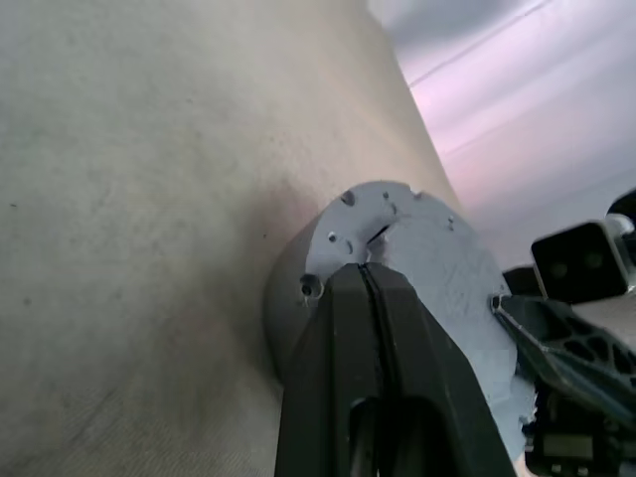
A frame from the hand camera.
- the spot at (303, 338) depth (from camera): 73 mm
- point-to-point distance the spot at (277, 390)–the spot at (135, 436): 49 mm
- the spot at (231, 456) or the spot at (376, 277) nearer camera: The spot at (376, 277)
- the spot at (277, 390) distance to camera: 127 mm
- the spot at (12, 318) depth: 77 mm
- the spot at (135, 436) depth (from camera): 86 mm
